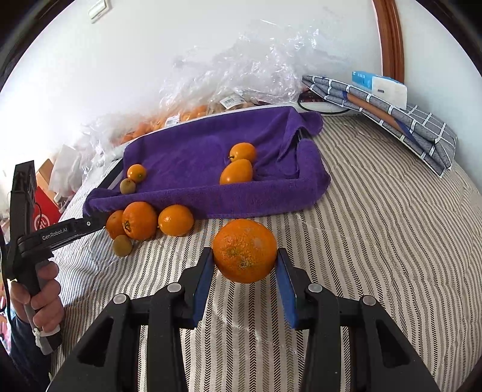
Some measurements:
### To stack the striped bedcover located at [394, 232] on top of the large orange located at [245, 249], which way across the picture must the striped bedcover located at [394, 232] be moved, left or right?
Left.

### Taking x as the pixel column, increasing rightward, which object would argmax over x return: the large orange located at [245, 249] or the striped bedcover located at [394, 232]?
The striped bedcover.

